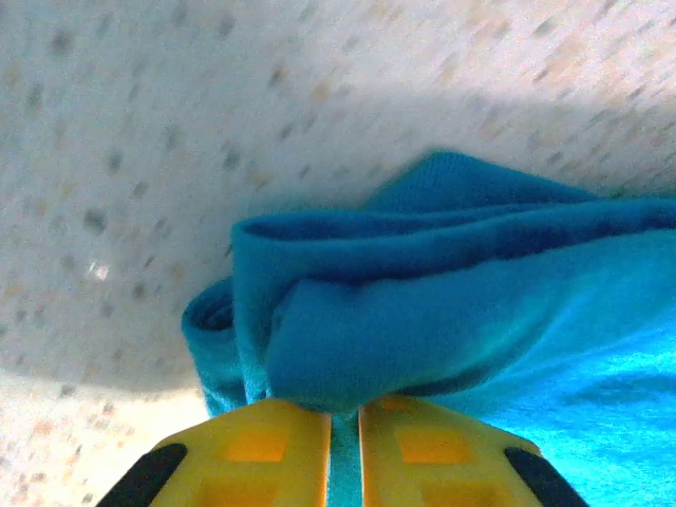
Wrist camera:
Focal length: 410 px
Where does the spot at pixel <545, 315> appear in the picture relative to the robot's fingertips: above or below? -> above
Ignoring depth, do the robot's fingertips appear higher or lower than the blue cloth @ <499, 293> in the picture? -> lower
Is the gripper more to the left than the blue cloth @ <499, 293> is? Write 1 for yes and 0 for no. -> 1
